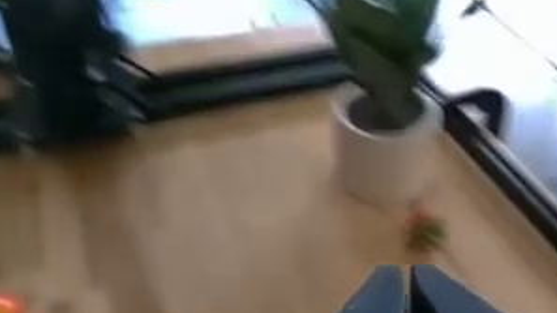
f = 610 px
Of pixel (83, 300) and pixel (527, 137), the one with the larger depth is pixel (527, 137).
A string stretched from pixel (83, 300) to pixel (535, 87) would measure 2207 millimeters.
Between pixel (2, 210) and pixel (535, 87), the one more in the foreground is pixel (2, 210).
Of pixel (276, 175) and pixel (556, 115), the more distant from the viewpoint is pixel (556, 115).
Seen from the camera, pixel (222, 227) lies at a depth of 541 millimeters.
